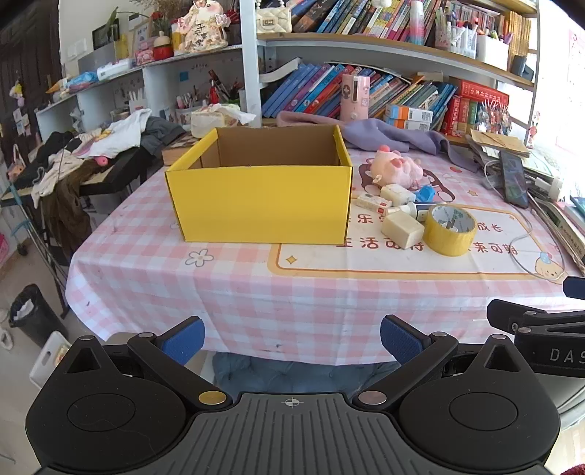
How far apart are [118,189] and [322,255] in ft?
2.00

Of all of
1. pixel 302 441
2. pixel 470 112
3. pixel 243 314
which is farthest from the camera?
pixel 470 112

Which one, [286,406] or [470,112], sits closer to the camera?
[286,406]

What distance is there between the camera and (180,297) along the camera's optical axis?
1.200ft

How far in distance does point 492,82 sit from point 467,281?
1.02 metres

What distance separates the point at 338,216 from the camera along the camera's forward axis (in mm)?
347

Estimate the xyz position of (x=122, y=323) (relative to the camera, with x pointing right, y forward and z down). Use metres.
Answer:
(-0.369, 0.487, 0.154)

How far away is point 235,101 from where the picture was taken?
824 millimetres

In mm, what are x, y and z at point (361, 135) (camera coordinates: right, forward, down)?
(174, 652, -304)

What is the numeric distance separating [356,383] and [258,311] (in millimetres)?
691

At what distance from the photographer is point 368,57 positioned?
2.483 ft

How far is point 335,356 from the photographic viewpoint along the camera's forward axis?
0.42 metres

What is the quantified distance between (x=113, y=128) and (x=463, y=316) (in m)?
1.04

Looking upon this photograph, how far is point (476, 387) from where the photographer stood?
55mm

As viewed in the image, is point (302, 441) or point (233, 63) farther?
point (233, 63)

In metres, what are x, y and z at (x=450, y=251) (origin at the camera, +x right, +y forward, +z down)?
(0.229, 0.352, -0.001)

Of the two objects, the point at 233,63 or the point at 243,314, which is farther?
the point at 233,63

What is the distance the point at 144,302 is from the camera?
0.39m

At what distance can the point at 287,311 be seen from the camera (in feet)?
1.15

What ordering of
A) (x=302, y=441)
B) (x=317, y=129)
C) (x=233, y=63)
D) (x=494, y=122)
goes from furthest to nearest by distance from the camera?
(x=233, y=63), (x=494, y=122), (x=317, y=129), (x=302, y=441)

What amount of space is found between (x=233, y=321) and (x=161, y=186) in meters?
0.36

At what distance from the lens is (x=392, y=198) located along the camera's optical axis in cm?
44.8

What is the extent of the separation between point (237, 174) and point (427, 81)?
785 millimetres
